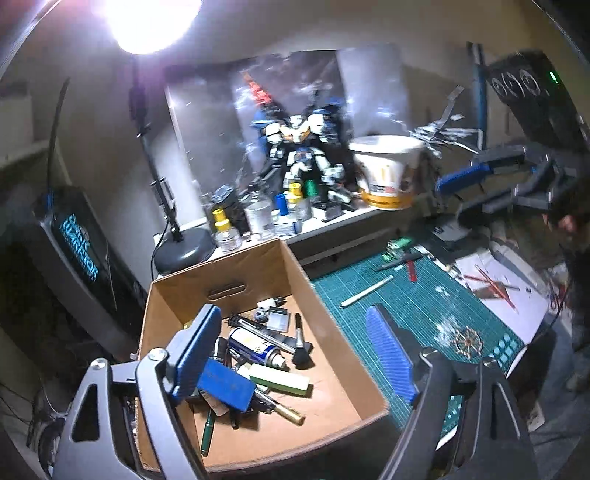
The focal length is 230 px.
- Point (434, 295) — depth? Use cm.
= 42.3
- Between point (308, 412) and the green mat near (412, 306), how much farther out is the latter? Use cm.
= 13.2
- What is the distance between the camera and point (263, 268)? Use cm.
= 44.3
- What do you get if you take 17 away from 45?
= It's 28
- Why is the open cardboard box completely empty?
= It isn't empty; the cardboard box holds brushes, pens and other small items.
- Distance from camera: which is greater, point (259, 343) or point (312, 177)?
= point (312, 177)
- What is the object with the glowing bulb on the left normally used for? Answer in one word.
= Lighting
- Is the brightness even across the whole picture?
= No, the lamp at the top left is overexposed while the edges and lower corners are quite dark.
